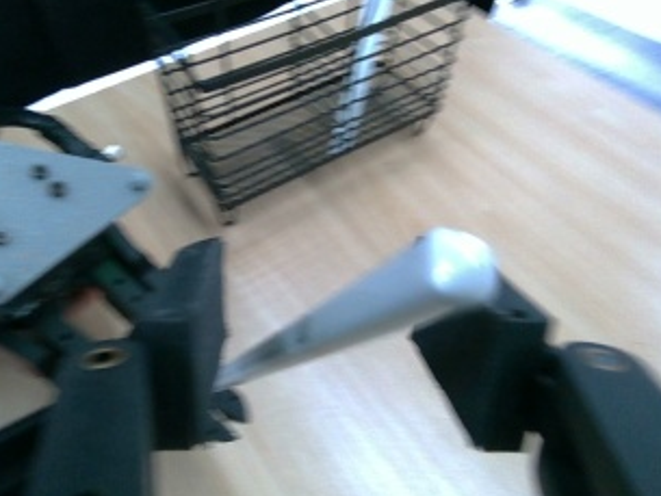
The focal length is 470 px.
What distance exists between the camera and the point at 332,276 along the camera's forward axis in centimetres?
32.9

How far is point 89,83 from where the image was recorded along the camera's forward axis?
116.9 centimetres

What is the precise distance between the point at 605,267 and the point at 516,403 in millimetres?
303

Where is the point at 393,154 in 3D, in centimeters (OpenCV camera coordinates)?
(5.2, -7.8, 40.4)

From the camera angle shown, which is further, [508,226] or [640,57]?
[640,57]

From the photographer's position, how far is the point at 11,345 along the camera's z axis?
16.3 centimetres

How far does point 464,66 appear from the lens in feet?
1.594

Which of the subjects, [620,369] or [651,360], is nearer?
[620,369]

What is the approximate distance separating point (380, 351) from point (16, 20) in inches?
44.29

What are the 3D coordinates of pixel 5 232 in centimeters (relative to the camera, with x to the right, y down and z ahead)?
(-9.7, -0.5, 13.0)

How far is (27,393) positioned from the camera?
0.266 metres

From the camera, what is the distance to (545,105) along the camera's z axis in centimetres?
45.2

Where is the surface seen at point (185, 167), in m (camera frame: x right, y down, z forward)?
(-0.122, -0.067, 0.384)

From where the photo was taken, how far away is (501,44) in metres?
0.512

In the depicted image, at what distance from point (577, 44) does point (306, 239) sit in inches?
67.69

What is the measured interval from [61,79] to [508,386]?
1330mm

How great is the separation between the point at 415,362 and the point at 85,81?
1.213 m

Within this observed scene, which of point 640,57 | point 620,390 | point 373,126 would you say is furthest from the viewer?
point 640,57

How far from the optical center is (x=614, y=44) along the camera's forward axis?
1.673 m

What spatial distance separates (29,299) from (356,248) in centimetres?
22.3

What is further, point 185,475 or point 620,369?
point 185,475

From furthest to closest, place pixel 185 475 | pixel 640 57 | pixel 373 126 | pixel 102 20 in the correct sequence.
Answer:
pixel 640 57
pixel 102 20
pixel 373 126
pixel 185 475

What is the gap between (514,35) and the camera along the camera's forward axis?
1.714ft
